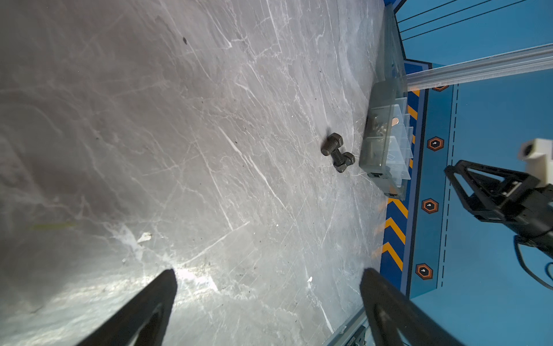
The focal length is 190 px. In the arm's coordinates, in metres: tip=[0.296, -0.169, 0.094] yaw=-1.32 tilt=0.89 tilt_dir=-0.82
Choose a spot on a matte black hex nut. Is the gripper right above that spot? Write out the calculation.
Matte black hex nut: at (348, 156)
Spot straight below the gripper: (188, 234)
Gap right in the image ~ 0.269 m
Gap up in the image ~ 0.052 m
Image right, in the arm's axes = (cos(yaw), sin(yaw)) = (cos(-1.32), sin(-1.32)) = (0.248, -0.969)
Image up, in the arm's axes = (-sin(yaw), cos(yaw)) = (0.969, 0.248)
Move = gap right * image right + gap up * image up = 0.269 * (0.248, -0.969) + 0.052 * (0.969, 0.248) = (0.117, -0.248) m
Target = tip + move = (0.296, -0.169) + (0.117, -0.248) = (0.413, -0.417) m
Distance to move = sqrt(0.117**2 + (-0.248)**2) = 0.274 m
Lined up (within 0.02 m)? 0.274 >= 0.02, so no
